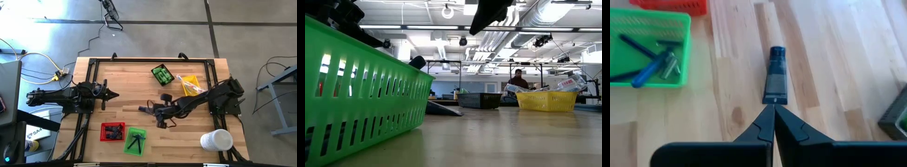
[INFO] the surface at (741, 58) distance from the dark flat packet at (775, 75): 7 cm
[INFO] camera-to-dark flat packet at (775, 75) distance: 26 cm
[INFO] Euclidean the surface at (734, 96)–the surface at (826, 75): 18 cm
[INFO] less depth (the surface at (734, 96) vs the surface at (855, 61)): the surface at (734, 96)
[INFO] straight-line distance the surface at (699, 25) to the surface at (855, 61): 32 cm
